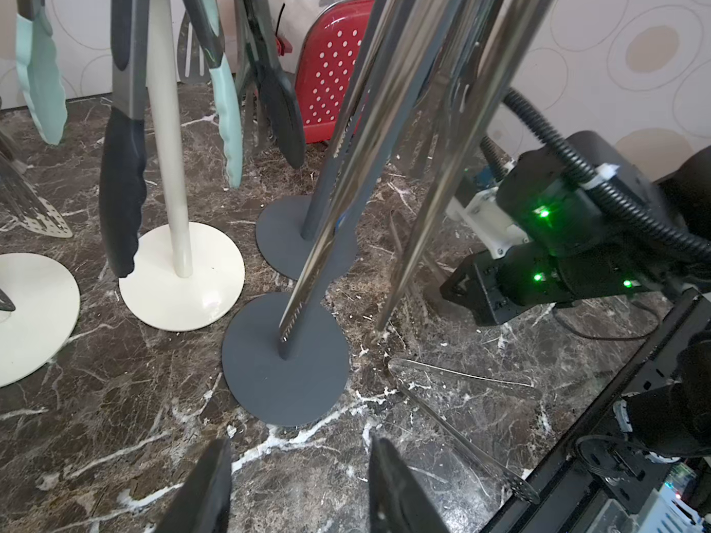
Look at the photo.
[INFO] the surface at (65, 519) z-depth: 24.2 centimetres
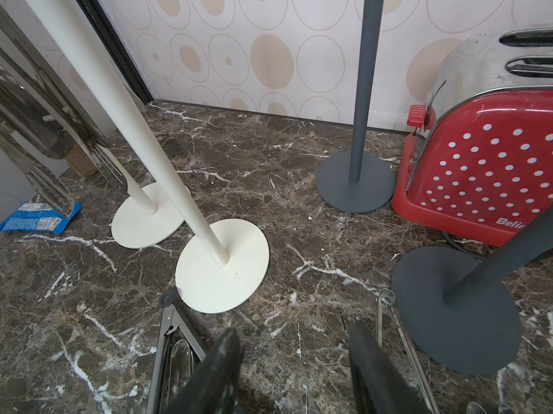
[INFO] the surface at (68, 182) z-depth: 53.2 centimetres
